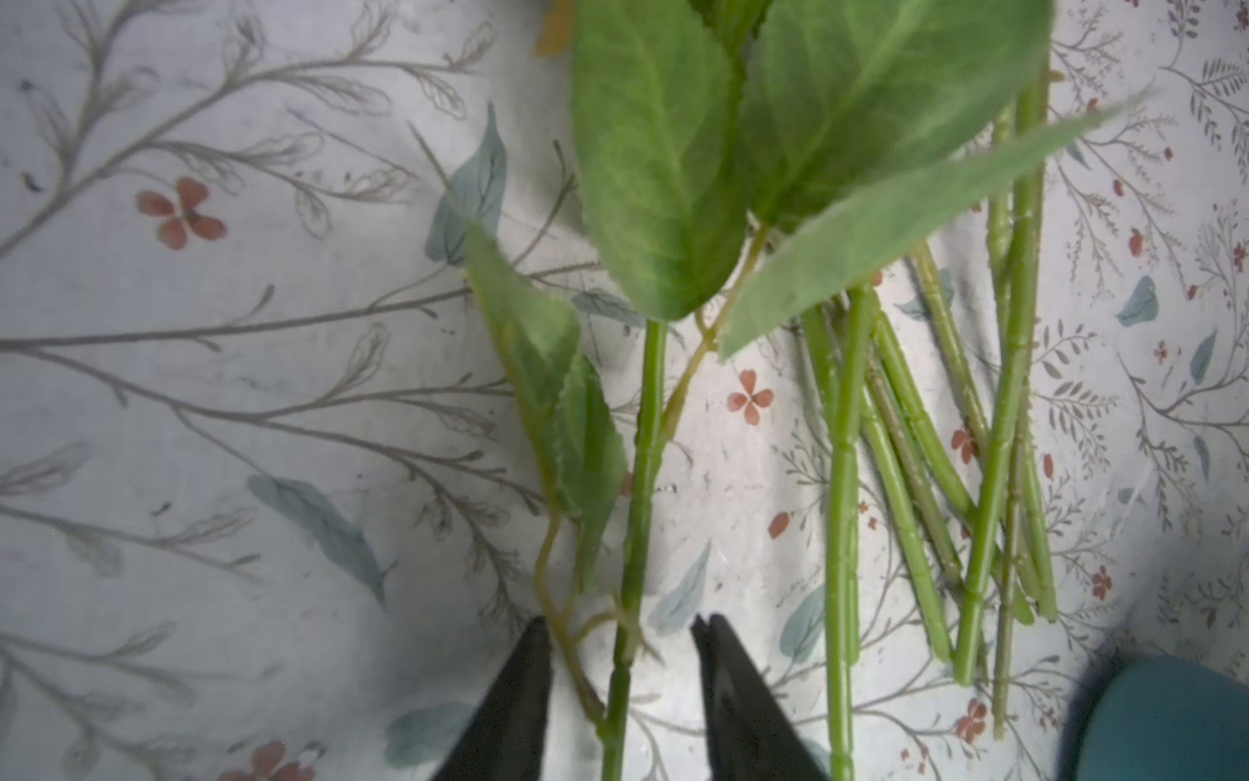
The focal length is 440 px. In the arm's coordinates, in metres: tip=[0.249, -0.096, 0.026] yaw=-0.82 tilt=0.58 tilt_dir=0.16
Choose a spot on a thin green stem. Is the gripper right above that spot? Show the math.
Thin green stem: at (648, 457)
Spot straight below the gripper: (599, 611)
Gap right in the picture ≈ 0.011 m
Gap up in the picture ≈ 0.036 m
Picture right, in the arm's axes = (cos(yaw), sin(yaw)) = (cos(-0.82), sin(-0.82)) = (0.682, -0.731)
Picture up, in the arm's axes = (-sin(yaw), cos(yaw)) = (0.731, 0.682)
Move = gap right · picture right + gap up · picture up = 0.011 · (0.682, -0.731) + 0.036 · (0.731, 0.682) = (0.034, 0.017) m
Goal = tip + move = (0.249, -0.096) + (0.034, 0.017) = (0.283, -0.079) m
Distance to move = √(0.034² + 0.017²) = 0.038 m
Lined up (within 0.02 m)? 0.038 ≥ 0.02, so no
